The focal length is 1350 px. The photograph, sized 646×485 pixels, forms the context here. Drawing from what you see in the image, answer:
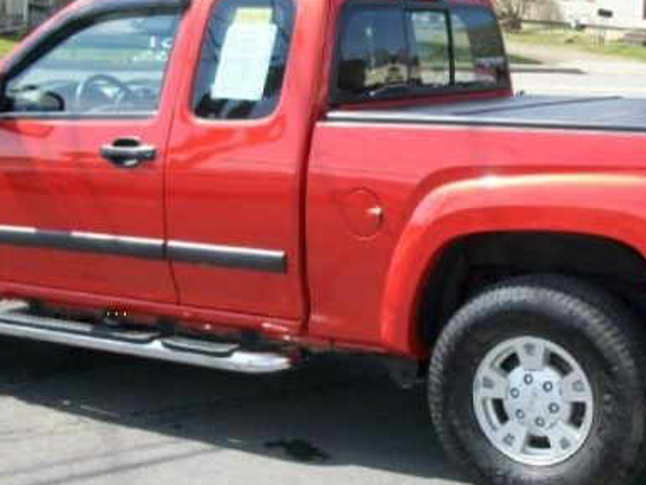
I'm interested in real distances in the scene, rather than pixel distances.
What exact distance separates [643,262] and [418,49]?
1.78m

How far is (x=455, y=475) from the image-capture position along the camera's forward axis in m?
5.50

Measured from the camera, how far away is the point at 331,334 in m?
5.46

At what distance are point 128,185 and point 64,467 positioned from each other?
1.21 m

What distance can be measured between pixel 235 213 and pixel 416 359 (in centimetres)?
95

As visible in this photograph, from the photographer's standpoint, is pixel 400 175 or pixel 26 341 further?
pixel 26 341

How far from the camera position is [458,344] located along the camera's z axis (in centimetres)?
508

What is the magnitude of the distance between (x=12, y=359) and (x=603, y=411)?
365 cm

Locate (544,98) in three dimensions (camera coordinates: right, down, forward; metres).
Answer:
(1.06, -0.69, 6.41)

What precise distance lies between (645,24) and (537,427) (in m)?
41.3

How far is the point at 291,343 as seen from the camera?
5.61 meters

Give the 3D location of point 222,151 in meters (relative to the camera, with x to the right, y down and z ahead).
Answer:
(-0.41, -0.37, 5.59)

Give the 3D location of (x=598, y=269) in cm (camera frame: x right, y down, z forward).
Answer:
(104, 10, 503)

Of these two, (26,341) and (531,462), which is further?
(26,341)

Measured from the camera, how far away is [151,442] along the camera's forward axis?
19.5ft

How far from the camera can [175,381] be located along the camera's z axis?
6.90 meters

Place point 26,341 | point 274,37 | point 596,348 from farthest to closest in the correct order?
point 26,341 → point 274,37 → point 596,348

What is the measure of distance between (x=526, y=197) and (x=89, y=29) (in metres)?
2.47

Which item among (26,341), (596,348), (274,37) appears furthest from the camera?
(26,341)

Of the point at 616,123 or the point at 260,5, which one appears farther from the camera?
the point at 260,5

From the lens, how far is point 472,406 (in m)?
5.09

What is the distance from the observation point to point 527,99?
6312mm

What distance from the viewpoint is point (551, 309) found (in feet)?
15.9
